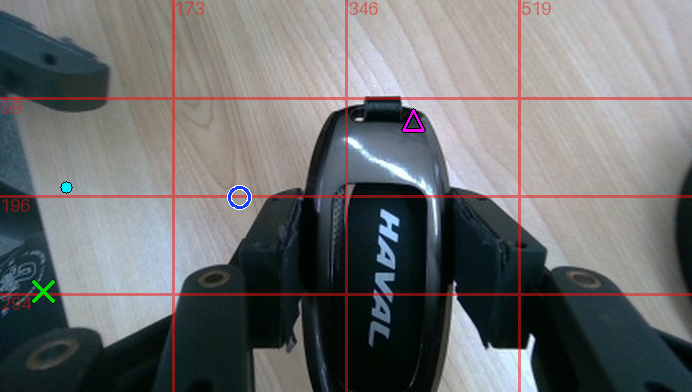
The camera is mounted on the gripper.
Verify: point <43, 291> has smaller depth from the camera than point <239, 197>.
no
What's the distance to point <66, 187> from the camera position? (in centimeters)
18.7 centimetres
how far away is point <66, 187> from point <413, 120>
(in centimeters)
19.3 centimetres
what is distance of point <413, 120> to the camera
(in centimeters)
8.7 centimetres
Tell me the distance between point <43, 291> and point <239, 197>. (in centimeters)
17.9 centimetres
